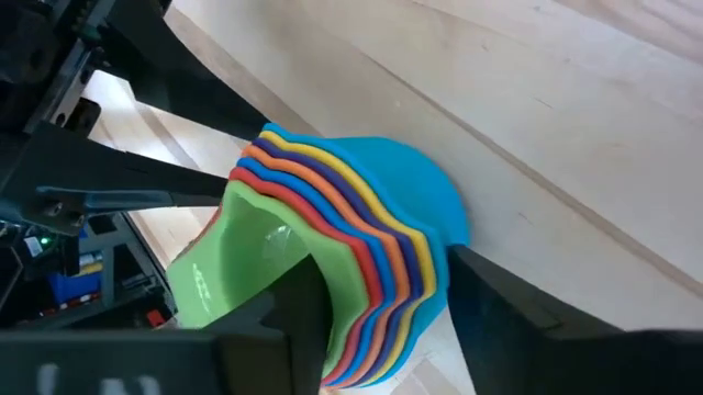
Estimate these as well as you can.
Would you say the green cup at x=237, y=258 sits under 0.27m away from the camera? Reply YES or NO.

YES

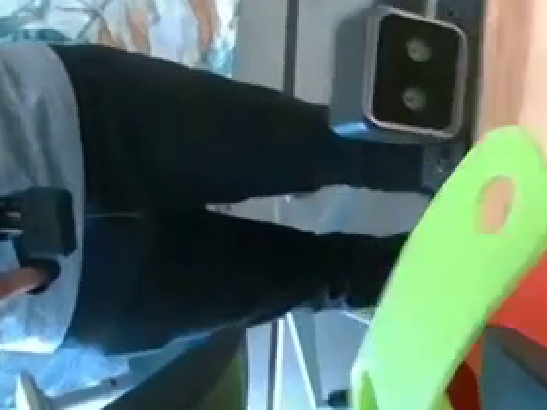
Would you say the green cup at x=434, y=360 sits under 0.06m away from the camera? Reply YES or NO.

NO

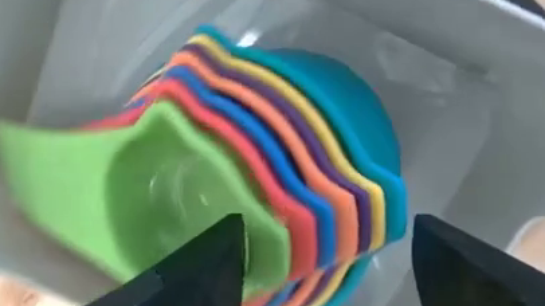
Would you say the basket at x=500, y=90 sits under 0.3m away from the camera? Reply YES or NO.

YES

